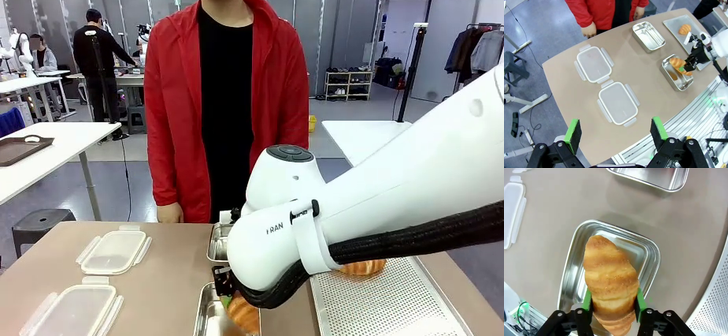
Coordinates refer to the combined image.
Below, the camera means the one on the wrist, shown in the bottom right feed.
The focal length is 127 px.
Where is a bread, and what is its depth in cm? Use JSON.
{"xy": [608, 280], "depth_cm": 11.2}
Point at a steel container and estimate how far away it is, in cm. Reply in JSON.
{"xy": [648, 255], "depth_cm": 21.3}
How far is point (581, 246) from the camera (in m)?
0.20
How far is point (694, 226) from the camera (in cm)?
19.7
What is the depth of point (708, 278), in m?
0.20
